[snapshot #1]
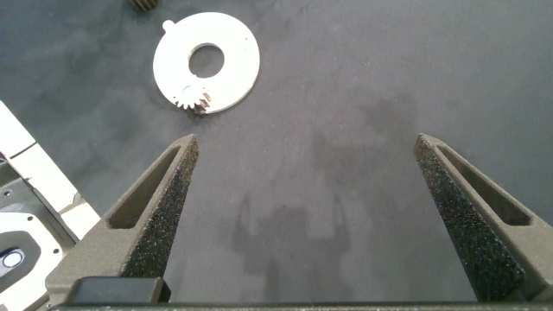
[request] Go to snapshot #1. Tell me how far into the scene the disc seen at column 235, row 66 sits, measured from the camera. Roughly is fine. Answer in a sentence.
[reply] Its depth is about 0.36 meters.
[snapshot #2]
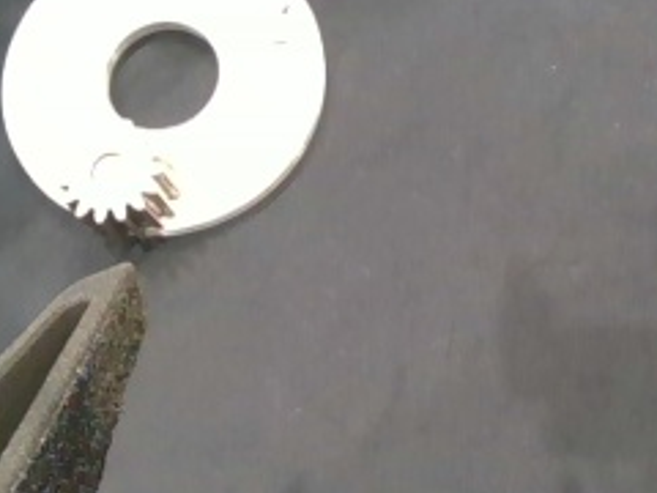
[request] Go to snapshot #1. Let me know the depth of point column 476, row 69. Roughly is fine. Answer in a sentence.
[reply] The camera is 0.35 meters from point column 476, row 69.
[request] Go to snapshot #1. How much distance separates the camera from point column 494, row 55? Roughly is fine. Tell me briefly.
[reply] 0.35 meters from the camera.
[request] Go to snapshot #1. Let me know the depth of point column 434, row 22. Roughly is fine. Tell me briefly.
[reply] Close to 0.36 meters.
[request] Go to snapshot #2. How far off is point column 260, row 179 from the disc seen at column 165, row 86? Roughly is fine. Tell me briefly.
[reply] Close to 0.06 meters.
